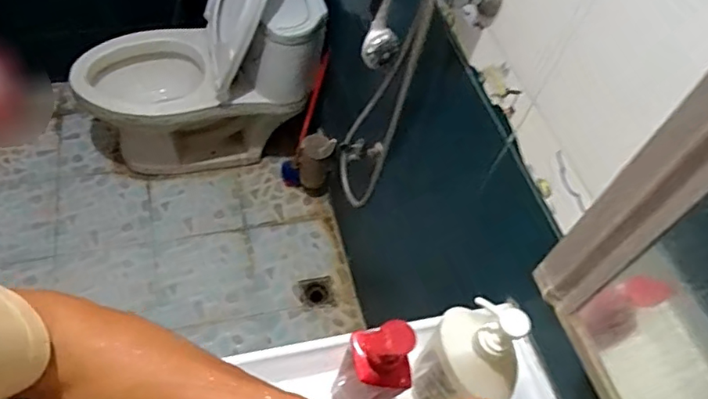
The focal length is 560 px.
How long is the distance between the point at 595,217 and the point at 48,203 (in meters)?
1.714

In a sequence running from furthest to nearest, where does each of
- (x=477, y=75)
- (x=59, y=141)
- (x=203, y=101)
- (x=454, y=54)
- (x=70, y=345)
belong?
(x=59, y=141)
(x=203, y=101)
(x=454, y=54)
(x=477, y=75)
(x=70, y=345)

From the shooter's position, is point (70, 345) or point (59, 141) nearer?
point (70, 345)

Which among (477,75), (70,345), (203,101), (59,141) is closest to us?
(70,345)

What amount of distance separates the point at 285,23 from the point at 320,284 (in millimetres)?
774

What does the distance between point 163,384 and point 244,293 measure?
1312 mm

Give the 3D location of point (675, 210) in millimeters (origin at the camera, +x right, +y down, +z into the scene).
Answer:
(206, 7, 393)

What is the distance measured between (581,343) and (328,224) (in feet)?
4.432

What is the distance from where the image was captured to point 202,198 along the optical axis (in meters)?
1.817

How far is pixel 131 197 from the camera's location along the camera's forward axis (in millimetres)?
1764

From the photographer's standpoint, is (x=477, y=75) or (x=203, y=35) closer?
(x=477, y=75)

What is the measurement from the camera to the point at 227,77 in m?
1.515

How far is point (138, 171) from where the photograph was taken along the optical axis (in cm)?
181.2

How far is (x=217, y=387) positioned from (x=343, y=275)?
138.1 cm

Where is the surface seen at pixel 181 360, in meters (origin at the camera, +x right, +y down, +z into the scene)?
(-0.123, 0.114, 0.382)

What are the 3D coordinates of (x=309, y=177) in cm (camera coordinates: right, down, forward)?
(-15.1, -7.3, 180.5)

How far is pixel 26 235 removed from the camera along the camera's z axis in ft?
5.318

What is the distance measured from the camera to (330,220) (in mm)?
1839

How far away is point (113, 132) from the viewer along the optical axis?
1834 millimetres

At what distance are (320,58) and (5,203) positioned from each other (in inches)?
42.83

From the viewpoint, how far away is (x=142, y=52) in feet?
5.414

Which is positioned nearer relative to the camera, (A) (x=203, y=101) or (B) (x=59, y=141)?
(A) (x=203, y=101)

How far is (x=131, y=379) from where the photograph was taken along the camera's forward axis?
1.214ft
